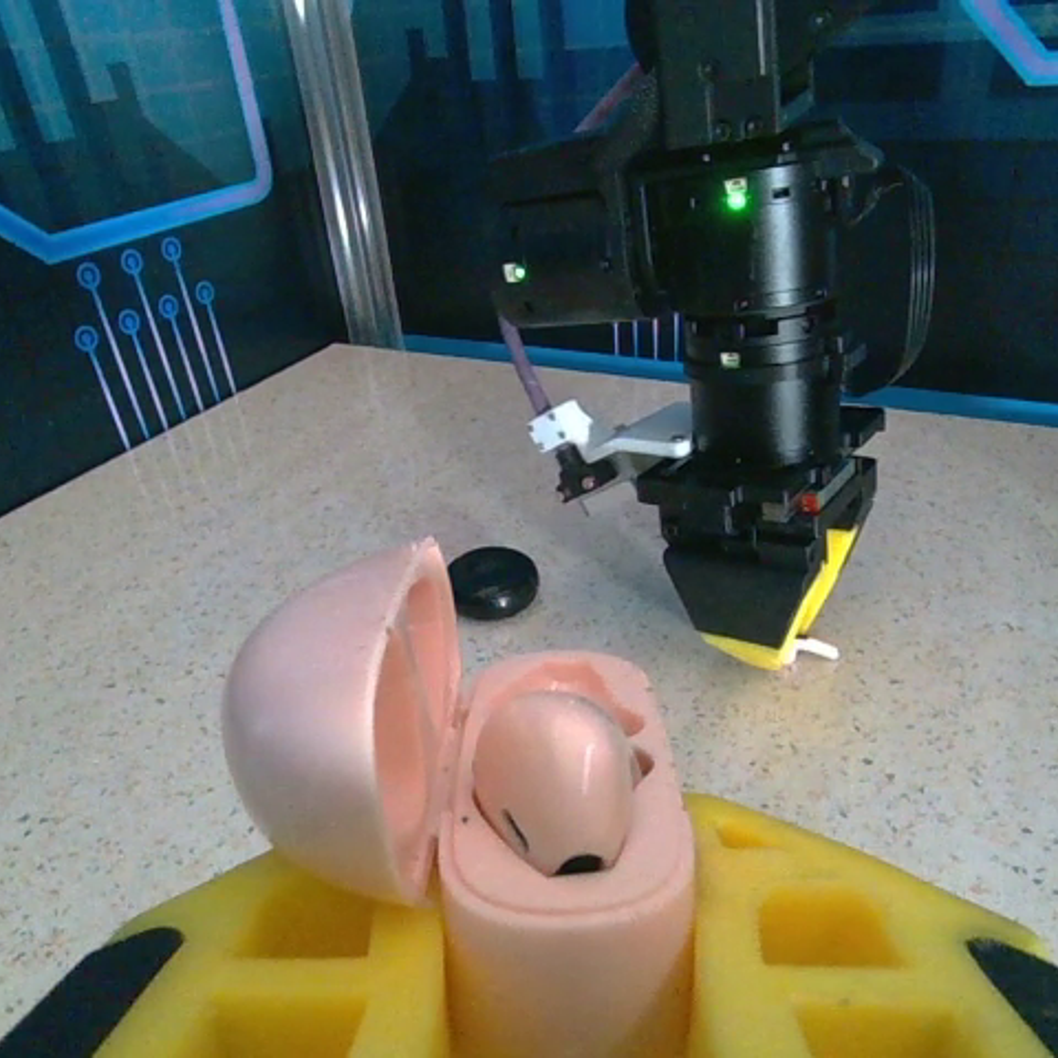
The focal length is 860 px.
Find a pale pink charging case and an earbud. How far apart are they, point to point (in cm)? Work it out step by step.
Pale pink charging case: at (351, 721), depth ≈ 5.8 cm
Earbud: at (556, 772), depth ≈ 6.4 cm
Difference across the image ≈ 1.5 cm
Depth difference = 6.4 - 5.8 = 0.6 cm
Straight-line distance = √(difference across the image² + depth difference²) = √(1.5² + 0.6²) = 1.6 cm
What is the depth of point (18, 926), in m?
0.30
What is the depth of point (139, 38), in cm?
59.7
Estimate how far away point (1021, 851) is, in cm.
29.2
